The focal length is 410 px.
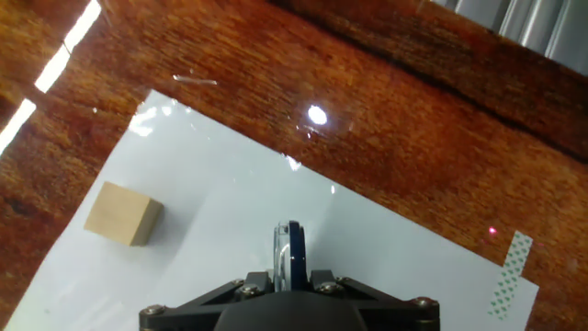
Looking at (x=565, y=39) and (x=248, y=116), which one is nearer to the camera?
(x=248, y=116)

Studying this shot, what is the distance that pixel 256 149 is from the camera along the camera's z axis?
0.951 feet

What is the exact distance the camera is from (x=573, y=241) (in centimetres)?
29.1

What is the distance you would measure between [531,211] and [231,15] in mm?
258

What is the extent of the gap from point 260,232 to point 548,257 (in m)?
0.20

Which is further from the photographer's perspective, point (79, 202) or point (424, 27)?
point (424, 27)

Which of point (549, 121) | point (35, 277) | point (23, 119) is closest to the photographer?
point (35, 277)

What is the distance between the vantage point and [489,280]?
0.28 metres

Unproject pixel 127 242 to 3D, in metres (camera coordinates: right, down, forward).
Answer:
(-0.099, 0.047, 0.244)

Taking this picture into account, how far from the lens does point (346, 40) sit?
312mm

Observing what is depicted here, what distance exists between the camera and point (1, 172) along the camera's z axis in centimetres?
27.6

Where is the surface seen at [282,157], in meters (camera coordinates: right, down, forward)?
(-0.010, -0.003, 0.290)

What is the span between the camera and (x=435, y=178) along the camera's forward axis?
29.4cm

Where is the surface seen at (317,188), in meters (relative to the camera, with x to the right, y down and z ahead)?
(0.014, 0.018, 0.287)

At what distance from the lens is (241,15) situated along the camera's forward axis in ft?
1.02

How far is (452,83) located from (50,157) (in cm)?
28.8

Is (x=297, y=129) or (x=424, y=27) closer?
(x=297, y=129)

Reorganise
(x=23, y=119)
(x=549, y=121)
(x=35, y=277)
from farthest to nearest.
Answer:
1. (x=549, y=121)
2. (x=23, y=119)
3. (x=35, y=277)

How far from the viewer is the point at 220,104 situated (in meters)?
0.29

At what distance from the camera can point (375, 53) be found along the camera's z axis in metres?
0.31

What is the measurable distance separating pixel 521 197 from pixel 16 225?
1.119 ft

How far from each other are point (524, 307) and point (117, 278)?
26.8 cm

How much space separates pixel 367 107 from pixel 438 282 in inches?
5.12
